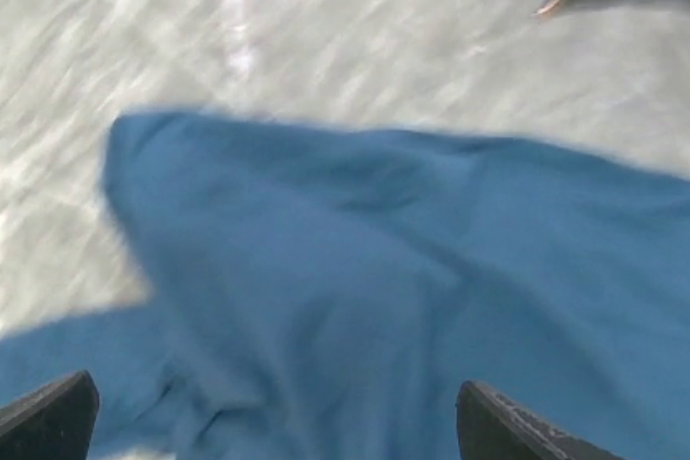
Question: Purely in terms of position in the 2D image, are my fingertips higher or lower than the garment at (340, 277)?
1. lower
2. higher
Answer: 1. lower

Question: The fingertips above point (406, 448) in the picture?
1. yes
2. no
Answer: 1. yes

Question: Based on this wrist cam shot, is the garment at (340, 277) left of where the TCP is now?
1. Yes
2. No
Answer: 2. No

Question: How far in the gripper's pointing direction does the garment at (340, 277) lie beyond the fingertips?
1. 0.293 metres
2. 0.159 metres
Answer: 2. 0.159 metres

